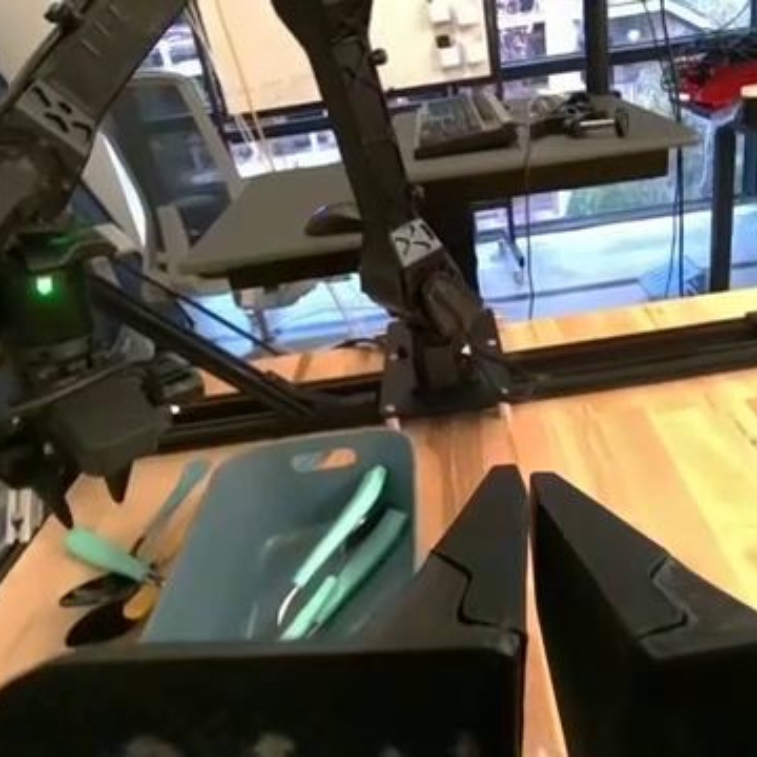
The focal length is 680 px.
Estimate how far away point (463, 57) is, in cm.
303.5
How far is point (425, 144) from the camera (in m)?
1.03
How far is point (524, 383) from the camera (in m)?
0.67
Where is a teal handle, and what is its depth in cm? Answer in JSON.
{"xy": [371, 484], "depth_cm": 49.5}
